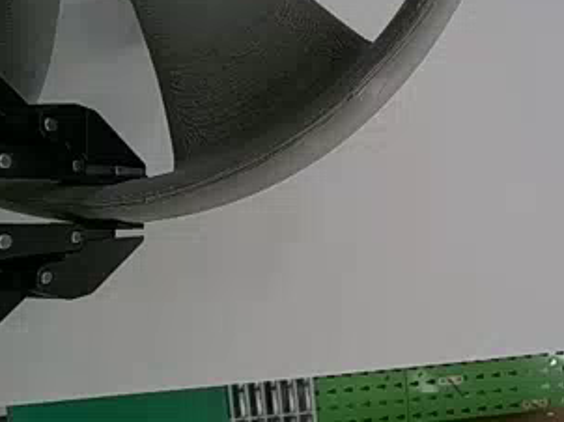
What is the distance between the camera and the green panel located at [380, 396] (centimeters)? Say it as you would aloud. One hundred twenty-one centimetres.
